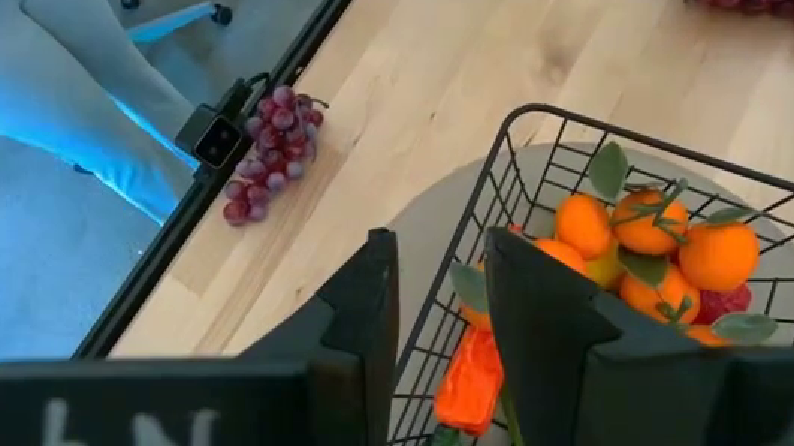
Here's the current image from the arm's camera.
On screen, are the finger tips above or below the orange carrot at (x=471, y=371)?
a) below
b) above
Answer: b
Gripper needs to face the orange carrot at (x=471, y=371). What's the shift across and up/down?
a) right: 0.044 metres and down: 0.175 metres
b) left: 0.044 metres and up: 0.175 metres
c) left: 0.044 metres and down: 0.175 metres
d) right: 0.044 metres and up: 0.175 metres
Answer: a
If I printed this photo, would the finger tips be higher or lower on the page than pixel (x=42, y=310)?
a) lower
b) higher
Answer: b
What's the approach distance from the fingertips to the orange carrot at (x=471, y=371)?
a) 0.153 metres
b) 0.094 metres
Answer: a
